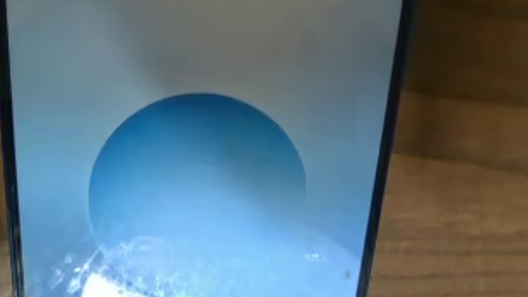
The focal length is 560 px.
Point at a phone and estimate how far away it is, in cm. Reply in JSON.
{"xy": [202, 50], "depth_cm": 10.2}
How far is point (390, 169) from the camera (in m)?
0.12
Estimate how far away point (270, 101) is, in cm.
10.5
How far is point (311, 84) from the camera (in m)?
0.10
